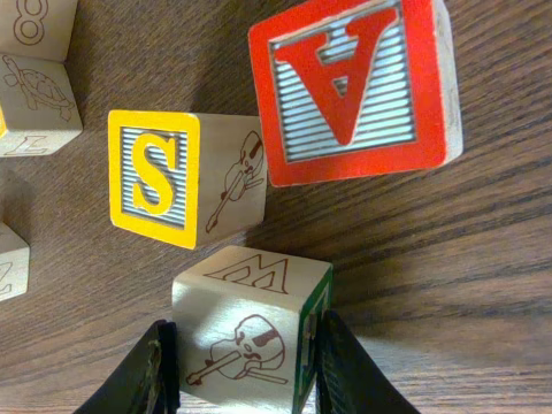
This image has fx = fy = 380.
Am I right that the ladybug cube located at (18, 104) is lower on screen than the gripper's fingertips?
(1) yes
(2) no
(2) no
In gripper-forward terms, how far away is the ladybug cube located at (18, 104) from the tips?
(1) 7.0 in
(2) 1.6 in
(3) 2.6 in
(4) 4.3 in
(3) 2.6 in
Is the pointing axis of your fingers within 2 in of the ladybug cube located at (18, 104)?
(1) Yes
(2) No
(2) No
